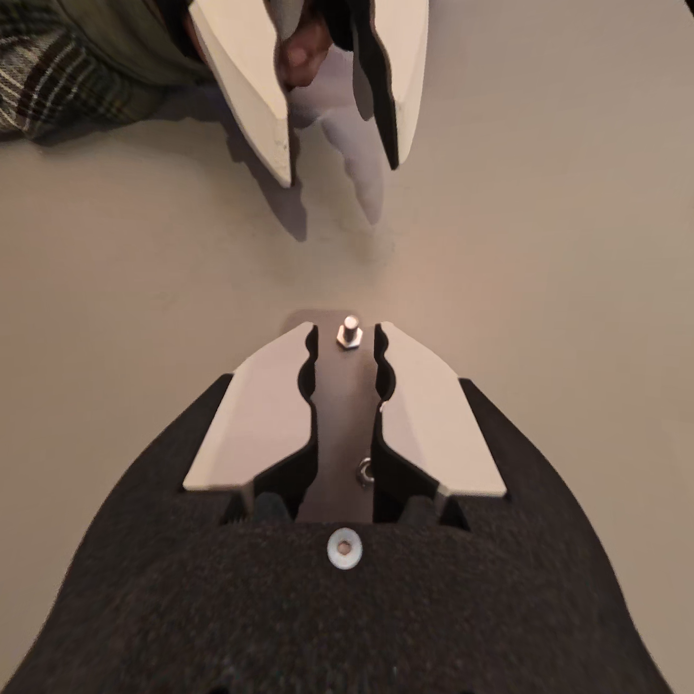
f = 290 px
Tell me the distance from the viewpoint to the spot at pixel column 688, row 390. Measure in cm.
16.3 centimetres
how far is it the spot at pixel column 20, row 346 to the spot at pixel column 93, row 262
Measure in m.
0.064 metres
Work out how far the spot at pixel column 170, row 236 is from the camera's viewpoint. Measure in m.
0.191 metres
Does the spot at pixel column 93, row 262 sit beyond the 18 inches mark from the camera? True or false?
false
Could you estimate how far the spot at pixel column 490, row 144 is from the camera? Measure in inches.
8.1 inches
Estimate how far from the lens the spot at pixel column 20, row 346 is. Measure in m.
0.173 metres
